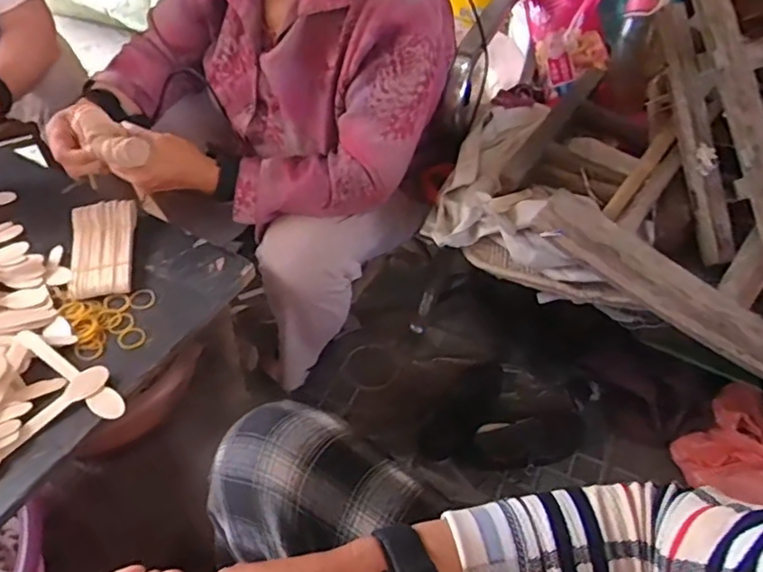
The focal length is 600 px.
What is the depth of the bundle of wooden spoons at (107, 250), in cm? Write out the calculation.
Endpoints: (104, 201), (100, 296)
Physical size ≈ 12.2 cm
Size in the image = √((104 − 100)² + (296 − 201)²) = 95 px
Depth = focal length × physical size / size in the image = 600 × 12.2 / 95 = 77.1 cm
